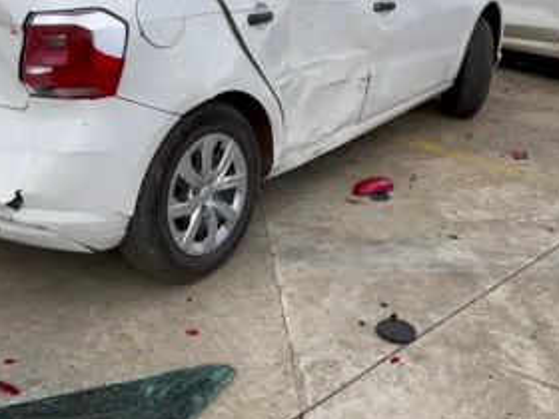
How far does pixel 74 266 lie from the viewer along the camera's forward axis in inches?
118

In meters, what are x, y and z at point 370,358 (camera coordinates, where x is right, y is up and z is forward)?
(0.31, -0.52, 2.52)

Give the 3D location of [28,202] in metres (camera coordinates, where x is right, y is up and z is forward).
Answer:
(-0.84, 0.02, 2.25)

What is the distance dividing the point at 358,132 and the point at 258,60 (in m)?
1.08

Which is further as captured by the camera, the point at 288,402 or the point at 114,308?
the point at 114,308

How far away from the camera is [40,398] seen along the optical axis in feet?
7.33

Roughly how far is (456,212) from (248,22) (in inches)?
64.1

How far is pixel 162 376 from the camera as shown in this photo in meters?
2.37

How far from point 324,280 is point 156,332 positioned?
779 millimetres

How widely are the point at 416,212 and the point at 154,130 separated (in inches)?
68.9

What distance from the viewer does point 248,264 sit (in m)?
3.09

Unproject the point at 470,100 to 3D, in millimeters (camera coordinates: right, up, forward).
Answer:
(1332, 777, 5034)

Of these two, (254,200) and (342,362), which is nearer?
(342,362)

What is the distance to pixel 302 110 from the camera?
10.4ft

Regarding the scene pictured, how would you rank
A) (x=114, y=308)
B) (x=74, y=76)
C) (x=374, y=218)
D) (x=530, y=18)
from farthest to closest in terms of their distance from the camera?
1. (x=530, y=18)
2. (x=374, y=218)
3. (x=114, y=308)
4. (x=74, y=76)

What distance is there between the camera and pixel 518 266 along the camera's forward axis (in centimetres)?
320

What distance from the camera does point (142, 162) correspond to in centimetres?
239

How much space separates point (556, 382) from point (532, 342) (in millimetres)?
220

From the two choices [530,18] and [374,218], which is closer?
[374,218]

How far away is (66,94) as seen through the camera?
85.5 inches

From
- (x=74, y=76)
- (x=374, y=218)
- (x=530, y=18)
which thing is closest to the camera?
(x=74, y=76)

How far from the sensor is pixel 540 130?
16.8ft

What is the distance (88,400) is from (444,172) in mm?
2680
